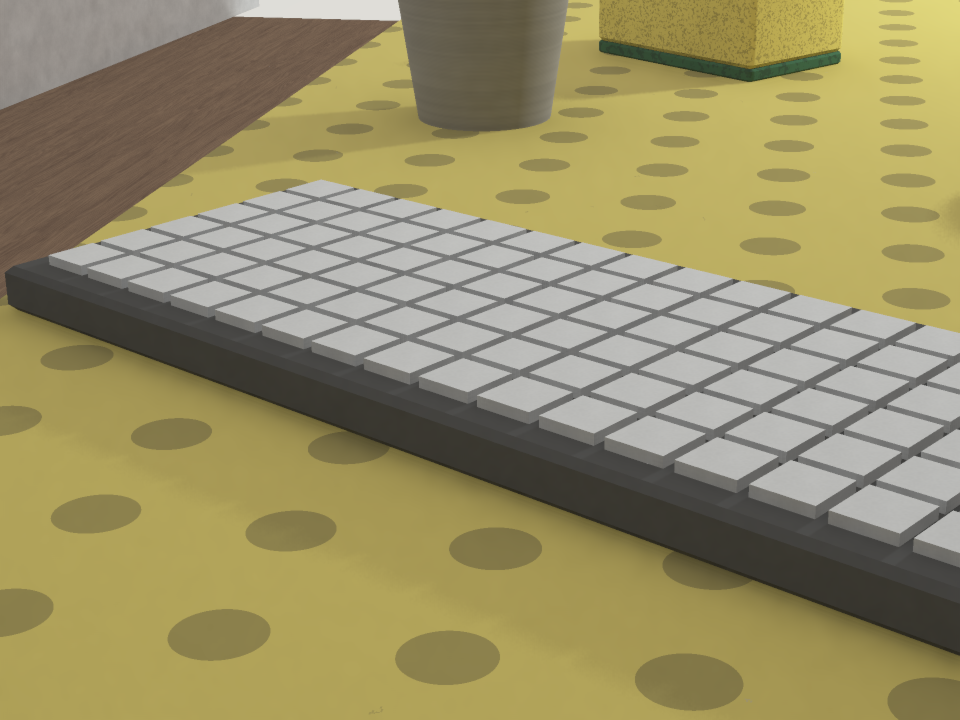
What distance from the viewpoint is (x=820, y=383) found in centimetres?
41.3

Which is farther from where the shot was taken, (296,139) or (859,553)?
(296,139)

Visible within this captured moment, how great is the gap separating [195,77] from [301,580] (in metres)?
4.445

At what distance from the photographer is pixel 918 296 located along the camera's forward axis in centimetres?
52.3

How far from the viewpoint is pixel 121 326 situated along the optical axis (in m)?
0.483

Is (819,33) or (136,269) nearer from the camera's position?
(136,269)

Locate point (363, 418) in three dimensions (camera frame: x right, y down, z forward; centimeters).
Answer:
(-2.8, 1.4, 42.4)

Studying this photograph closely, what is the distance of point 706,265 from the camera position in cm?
55.3

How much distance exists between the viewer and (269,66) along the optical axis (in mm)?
4797

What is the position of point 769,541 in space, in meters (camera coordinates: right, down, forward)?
(0.058, 0.037, 0.349)

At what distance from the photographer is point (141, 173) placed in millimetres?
3732

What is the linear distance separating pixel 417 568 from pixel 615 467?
4.9 centimetres

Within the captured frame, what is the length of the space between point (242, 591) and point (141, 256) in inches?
7.34

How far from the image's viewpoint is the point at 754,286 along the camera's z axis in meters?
0.480

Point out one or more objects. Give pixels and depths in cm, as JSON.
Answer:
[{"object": "sponge", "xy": [725, 35], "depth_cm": 81.5}]

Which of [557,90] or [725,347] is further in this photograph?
[557,90]

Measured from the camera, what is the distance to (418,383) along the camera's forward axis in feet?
1.390

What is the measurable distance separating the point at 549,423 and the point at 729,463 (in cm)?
4.5
